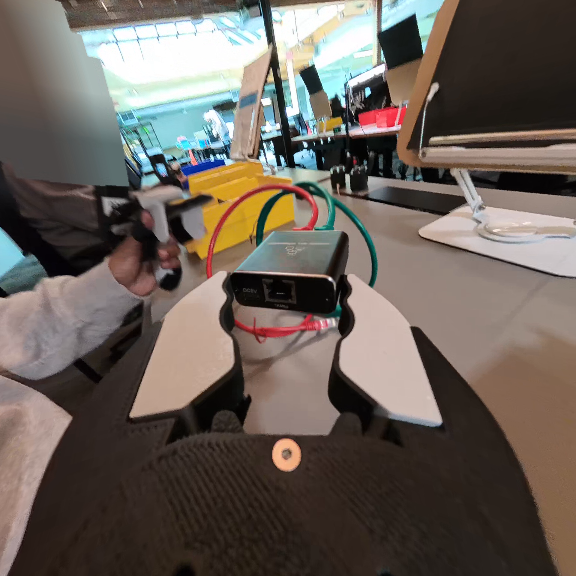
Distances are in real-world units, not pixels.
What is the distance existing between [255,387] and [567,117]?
0.421 meters

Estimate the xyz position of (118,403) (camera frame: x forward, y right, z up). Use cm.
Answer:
(6.3, -4.5, -3.0)

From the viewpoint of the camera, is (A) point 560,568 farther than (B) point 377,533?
Yes

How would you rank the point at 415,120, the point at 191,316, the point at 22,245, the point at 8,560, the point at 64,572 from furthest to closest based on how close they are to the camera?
1. the point at 22,245
2. the point at 415,120
3. the point at 8,560
4. the point at 191,316
5. the point at 64,572

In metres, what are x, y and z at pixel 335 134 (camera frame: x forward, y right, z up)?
(2.305, 0.451, 1.461)

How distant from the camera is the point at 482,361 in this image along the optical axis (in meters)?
0.231

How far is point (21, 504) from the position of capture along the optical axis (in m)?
0.194

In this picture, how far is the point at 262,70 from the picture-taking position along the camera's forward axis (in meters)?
1.094

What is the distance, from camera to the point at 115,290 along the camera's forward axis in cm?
32.9

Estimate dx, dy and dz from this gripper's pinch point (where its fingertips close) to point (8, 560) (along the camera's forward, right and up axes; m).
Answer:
(0.024, -0.196, -0.198)

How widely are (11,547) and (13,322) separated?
10.68 inches

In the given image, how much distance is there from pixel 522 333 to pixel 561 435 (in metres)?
0.102

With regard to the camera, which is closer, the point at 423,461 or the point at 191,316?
the point at 423,461

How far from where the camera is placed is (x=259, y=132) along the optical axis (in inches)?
44.06

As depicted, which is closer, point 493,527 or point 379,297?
point 493,527

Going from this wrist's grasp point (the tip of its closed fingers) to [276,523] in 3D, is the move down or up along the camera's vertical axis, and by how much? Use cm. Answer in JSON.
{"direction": "down", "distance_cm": 4.8}

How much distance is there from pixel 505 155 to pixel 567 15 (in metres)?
0.129

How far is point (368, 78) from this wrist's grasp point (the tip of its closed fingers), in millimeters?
2434

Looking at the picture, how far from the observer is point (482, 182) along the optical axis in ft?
7.078

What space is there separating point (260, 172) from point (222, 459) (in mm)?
1021

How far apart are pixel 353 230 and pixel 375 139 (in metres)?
1.958

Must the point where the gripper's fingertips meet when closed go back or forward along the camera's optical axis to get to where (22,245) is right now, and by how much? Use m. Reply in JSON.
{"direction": "forward", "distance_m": 0.732}

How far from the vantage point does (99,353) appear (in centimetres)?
151.2

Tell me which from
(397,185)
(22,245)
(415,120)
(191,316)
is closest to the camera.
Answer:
(191,316)

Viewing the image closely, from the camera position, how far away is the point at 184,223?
0.368m

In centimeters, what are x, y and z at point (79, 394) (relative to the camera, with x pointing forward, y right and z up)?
(127.6, -110.2, -56.3)

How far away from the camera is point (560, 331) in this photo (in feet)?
0.786
